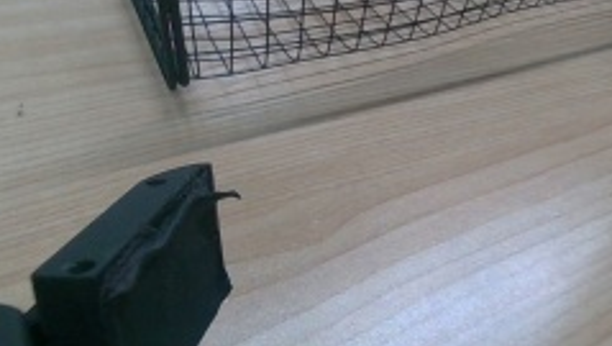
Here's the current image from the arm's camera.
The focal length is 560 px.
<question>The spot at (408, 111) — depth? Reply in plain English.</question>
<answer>The spot at (408, 111) sits 22.2 cm from the camera.</answer>
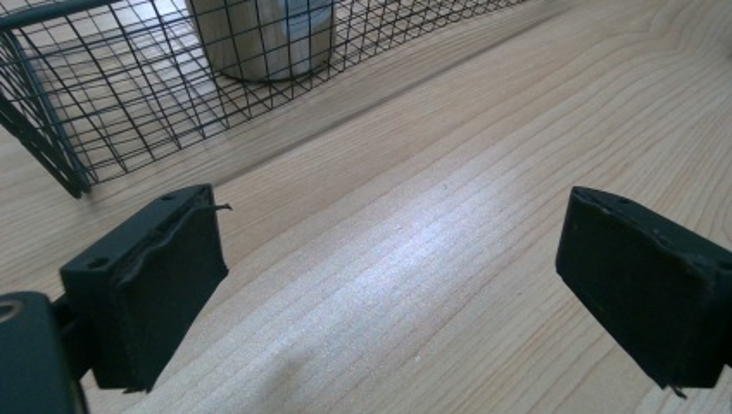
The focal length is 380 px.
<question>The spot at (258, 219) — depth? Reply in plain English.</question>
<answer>The spot at (258, 219) sits 17.4 cm from the camera.</answer>
